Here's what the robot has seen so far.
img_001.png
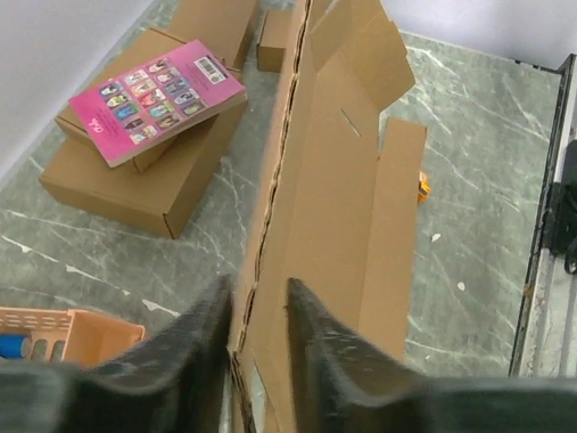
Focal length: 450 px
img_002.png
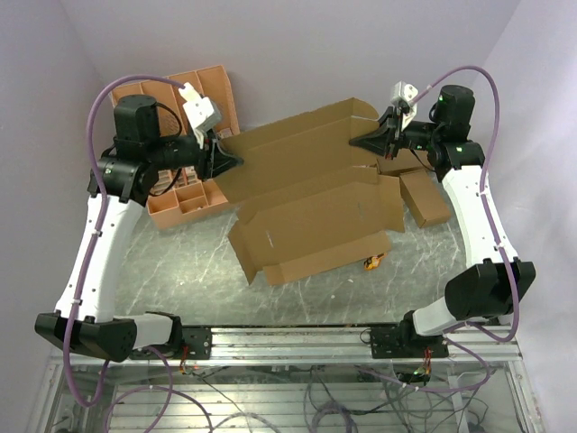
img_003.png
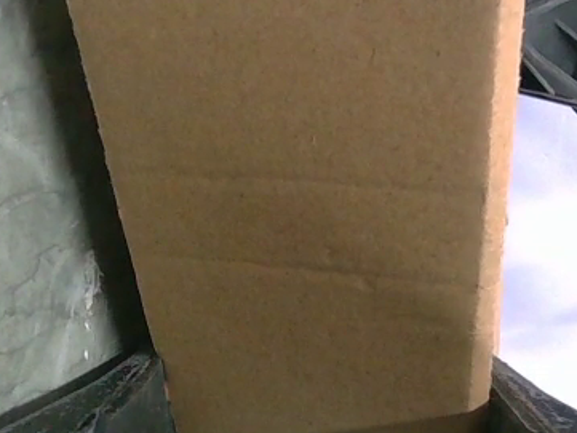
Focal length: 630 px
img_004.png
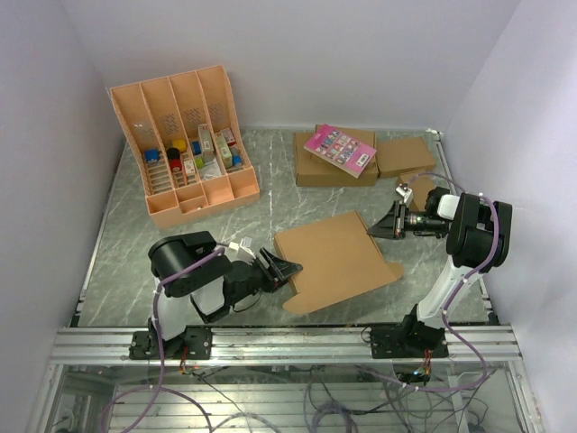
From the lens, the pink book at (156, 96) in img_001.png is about 57.1 cm away.
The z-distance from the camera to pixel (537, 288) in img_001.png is 56.8 cm.
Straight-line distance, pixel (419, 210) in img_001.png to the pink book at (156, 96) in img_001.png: 38.1 cm.
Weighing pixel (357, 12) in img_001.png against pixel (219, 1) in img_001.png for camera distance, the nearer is pixel (357, 12) in img_001.png.
